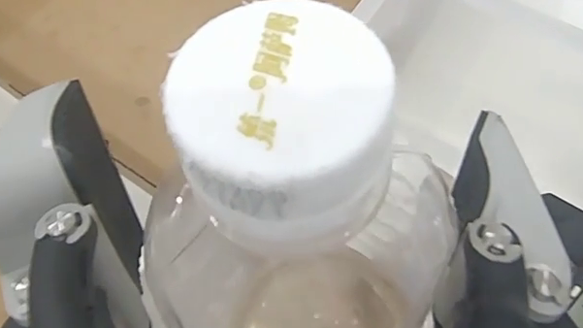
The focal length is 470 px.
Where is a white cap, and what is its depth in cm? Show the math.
Pixel: (280, 94)
Opposite edges: (278, 0), (278, 242)
Size in the image = 242 − 0 = 242 px
Physical size ≈ 4.2 cm
Depth = focal length × physical size ÷ size in the image = 470 × 4.2 ÷ 242 = 8.2 cm
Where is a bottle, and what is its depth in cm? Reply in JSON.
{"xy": [298, 244], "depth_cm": 8.2}
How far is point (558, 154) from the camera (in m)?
0.212
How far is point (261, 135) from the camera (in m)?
0.071
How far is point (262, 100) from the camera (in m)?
0.074
